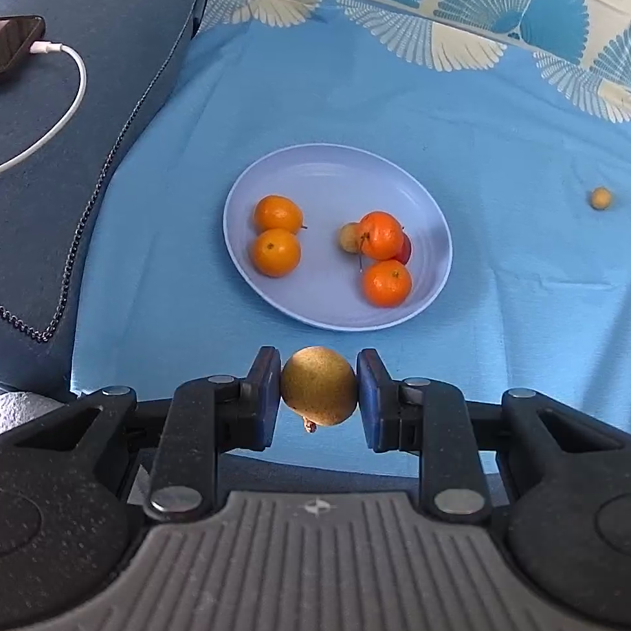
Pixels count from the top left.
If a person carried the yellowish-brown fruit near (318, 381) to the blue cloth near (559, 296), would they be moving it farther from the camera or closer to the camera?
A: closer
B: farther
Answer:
B: farther
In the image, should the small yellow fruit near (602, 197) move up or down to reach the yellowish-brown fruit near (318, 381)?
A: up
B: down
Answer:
B: down
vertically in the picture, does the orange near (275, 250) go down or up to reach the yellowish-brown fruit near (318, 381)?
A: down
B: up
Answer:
A: down
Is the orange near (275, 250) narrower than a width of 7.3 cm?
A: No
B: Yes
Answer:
B: Yes
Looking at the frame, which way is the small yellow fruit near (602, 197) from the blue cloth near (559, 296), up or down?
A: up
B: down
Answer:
A: up
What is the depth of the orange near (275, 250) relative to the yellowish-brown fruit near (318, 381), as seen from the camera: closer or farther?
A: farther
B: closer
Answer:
A: farther
